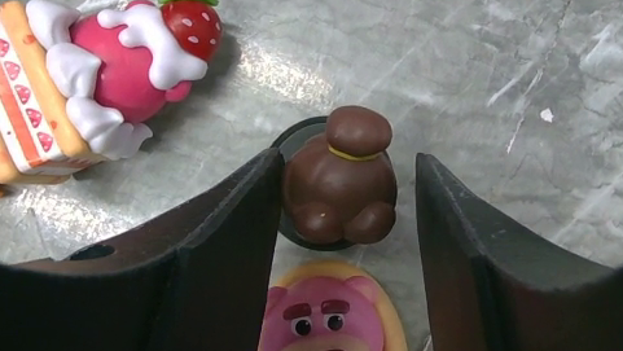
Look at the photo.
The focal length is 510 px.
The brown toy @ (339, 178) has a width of 3 cm.
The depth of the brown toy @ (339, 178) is 12 cm.
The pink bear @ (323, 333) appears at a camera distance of 14 cm.
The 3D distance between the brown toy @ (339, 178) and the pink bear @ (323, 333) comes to 5 cm.
